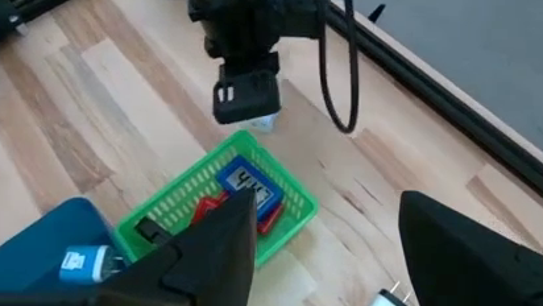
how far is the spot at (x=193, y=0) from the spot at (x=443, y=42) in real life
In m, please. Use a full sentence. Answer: A straight line from the spot at (x=443, y=42) to the spot at (x=193, y=0) would be 1.536 metres long.
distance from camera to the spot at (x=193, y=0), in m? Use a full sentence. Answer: The range from the camera to the spot at (x=193, y=0) is 0.345 metres.
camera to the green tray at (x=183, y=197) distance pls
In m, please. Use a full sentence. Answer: The green tray at (x=183, y=197) lies at roughly 0.421 metres from the camera.
